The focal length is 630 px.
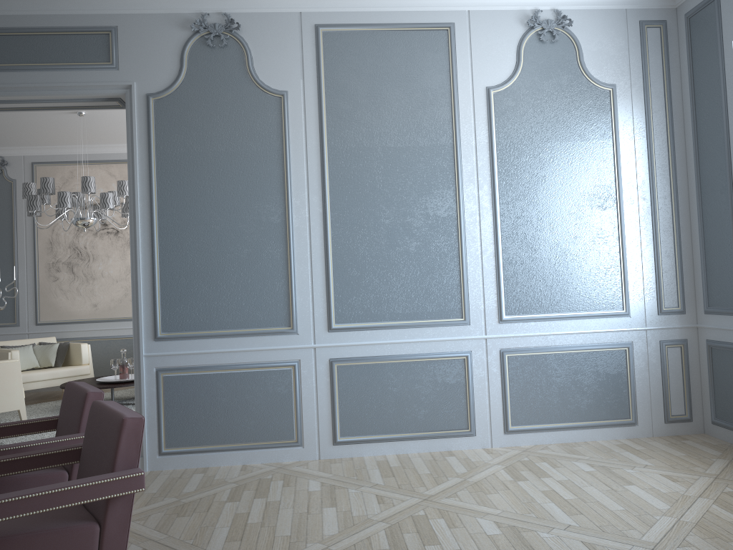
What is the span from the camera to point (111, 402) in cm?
225

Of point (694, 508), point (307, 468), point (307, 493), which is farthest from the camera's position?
point (307, 468)

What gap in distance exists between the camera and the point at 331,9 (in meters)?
3.82

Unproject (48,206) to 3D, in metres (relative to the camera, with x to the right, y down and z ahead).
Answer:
(-3.60, -0.65, 7.18)

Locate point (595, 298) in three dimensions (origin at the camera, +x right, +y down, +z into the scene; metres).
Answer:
(1.40, 0.21, 3.89)

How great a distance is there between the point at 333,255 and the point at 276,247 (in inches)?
13.2

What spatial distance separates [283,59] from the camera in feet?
12.4

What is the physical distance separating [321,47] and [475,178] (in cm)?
122

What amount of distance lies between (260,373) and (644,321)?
7.73 feet

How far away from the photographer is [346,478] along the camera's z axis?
10.9ft

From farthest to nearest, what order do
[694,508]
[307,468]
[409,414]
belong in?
[409,414]
[307,468]
[694,508]

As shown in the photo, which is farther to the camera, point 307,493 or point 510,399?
point 510,399

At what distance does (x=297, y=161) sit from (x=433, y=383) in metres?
1.55

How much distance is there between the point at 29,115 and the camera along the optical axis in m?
5.94

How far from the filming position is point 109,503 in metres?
1.91

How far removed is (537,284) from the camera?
386cm

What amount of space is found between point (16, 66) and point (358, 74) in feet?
6.49

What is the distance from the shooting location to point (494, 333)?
3824mm

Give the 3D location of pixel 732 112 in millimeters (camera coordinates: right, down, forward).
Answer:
(2029, -837, 3516)

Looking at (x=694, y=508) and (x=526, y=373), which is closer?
(x=694, y=508)

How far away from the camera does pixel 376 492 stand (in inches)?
121

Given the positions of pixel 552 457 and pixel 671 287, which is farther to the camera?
pixel 671 287

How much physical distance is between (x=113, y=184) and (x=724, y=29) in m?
6.14
